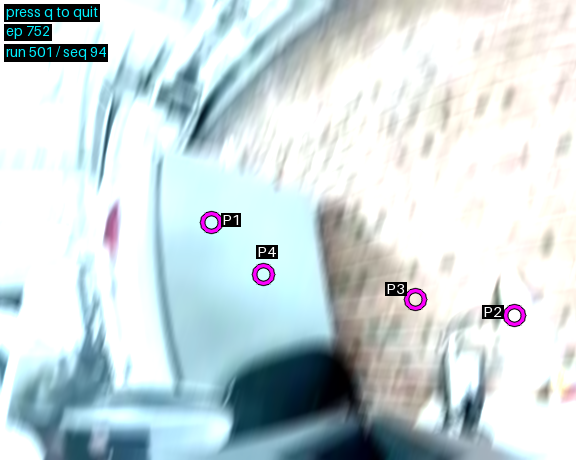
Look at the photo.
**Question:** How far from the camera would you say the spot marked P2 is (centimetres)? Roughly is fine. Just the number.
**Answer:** 18

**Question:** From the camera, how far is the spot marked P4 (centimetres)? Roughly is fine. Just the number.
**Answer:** 66

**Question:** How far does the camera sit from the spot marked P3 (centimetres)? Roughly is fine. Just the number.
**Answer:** 62

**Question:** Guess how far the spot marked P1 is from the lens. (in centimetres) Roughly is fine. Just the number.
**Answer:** 62

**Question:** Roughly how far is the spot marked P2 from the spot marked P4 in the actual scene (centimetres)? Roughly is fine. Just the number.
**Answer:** 57

